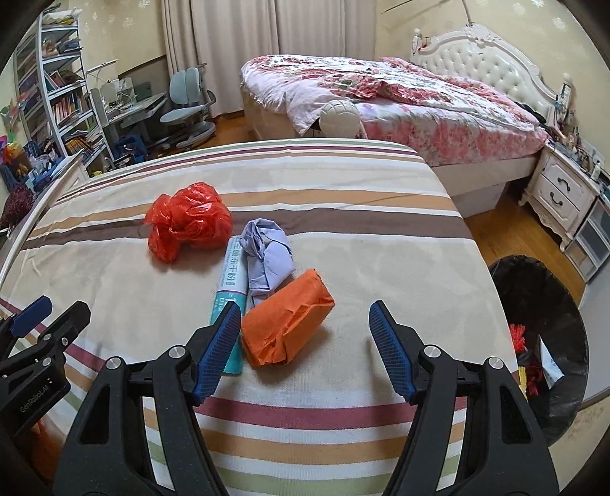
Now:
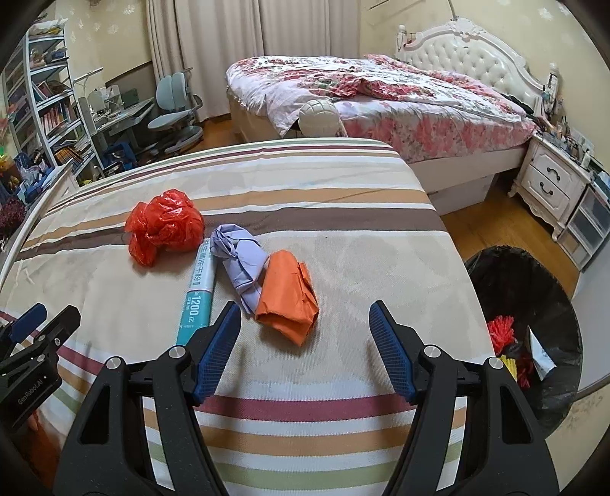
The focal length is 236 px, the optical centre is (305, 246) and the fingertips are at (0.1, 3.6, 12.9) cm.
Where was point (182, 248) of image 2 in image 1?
[208, 245]
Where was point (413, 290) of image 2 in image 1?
[447, 297]
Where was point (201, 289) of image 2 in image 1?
[234, 290]
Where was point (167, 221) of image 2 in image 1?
[195, 216]
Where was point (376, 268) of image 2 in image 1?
[411, 274]
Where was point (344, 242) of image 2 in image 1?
[380, 246]
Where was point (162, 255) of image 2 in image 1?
[185, 251]
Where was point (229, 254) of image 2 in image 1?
[257, 254]
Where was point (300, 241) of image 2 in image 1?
[336, 243]
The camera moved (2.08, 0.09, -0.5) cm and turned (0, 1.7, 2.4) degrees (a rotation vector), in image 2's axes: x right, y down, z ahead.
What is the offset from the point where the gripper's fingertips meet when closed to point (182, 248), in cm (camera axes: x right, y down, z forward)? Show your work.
Same point in image 1: (208, 245)
Lens distortion: too large to triangulate
Estimated depth ~ 16.6 cm
Right of the camera ~ -9.7 cm
Down from the camera ~ 0.2 cm
From the fingertips = (right, down, depth) - fingertips = (-9.7, 0.2, 16.6) - (0.1, 3.6, 12.9) = (-9.8, -3.4, 3.7) cm
If I closed now, would that point be between the fingertips? no
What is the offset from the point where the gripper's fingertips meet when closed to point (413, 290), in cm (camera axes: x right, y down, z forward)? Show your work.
Same point in image 1: (447, 297)
Lens distortion: too large to triangulate
Estimated depth ~ 14.6 cm
Right of the camera ~ 7.3 cm
Down from the camera ~ 3.0 cm
From the fingertips = (right, down, depth) - fingertips = (7.3, 3.0, 14.6) - (0.1, 3.6, 12.9) = (7.2, -0.6, 1.7) cm
If I closed now, would that point be between the fingertips? no
